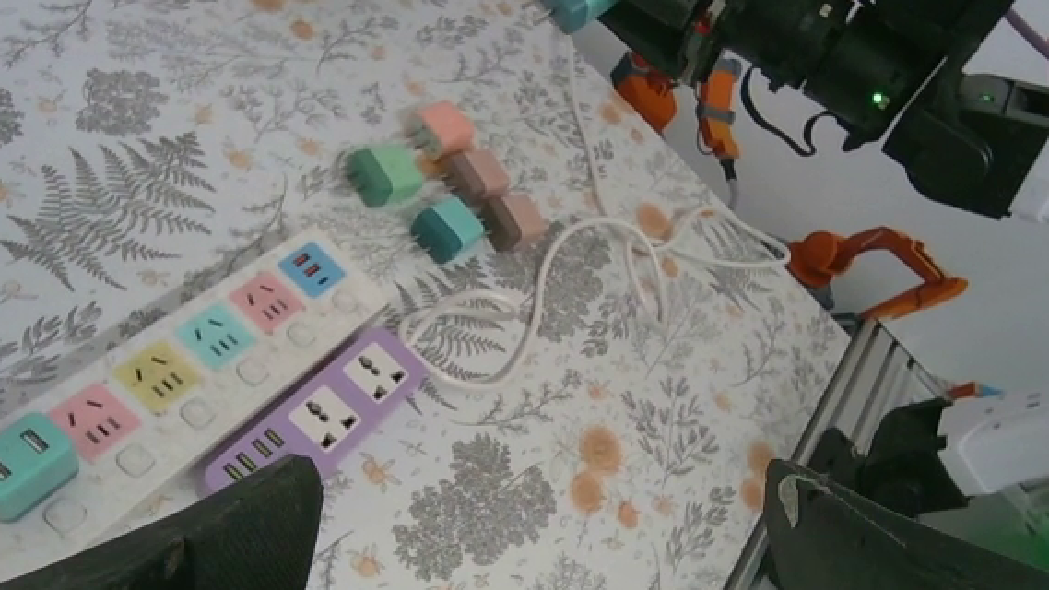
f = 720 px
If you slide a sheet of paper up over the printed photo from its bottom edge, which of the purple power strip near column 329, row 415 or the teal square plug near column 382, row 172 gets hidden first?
the purple power strip
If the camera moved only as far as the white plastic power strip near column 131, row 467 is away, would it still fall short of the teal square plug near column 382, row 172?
yes
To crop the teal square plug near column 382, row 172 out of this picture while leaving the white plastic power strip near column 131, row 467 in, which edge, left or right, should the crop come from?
right
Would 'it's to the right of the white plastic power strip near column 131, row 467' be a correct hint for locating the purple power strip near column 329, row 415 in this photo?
yes
